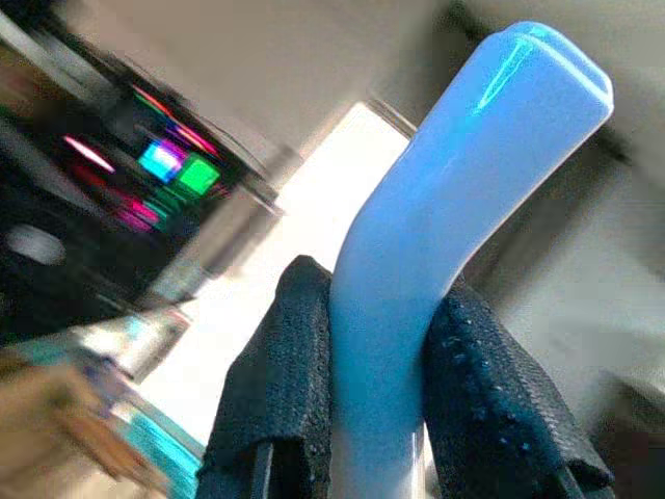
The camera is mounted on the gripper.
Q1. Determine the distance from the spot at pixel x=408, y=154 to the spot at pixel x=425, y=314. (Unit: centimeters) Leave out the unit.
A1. 2.9

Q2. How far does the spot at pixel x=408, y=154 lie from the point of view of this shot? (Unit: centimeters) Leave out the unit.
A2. 7.7

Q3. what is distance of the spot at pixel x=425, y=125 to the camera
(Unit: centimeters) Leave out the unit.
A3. 7.9

